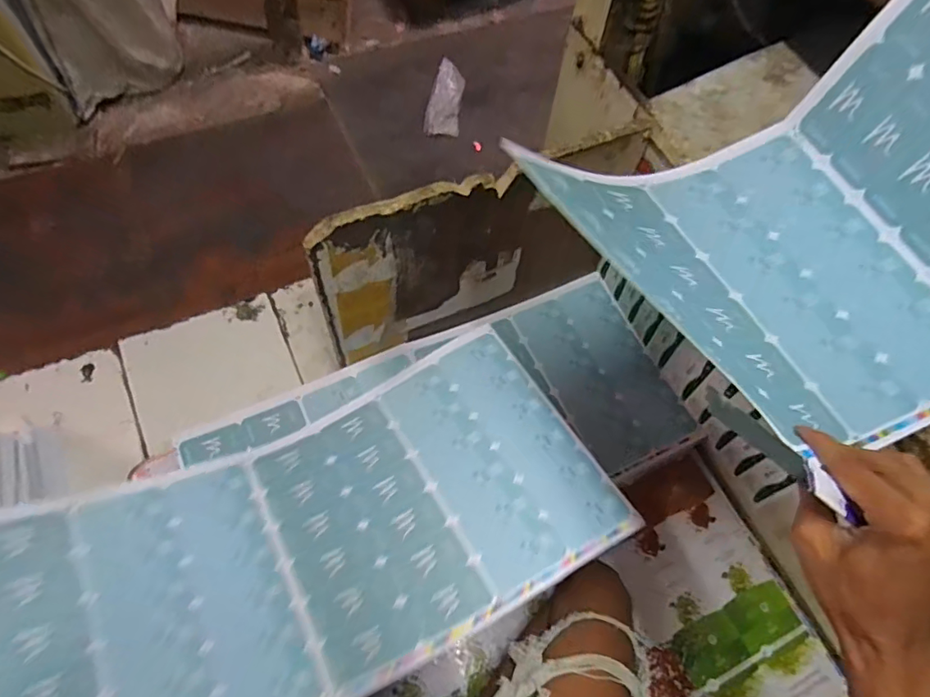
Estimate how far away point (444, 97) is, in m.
1.296
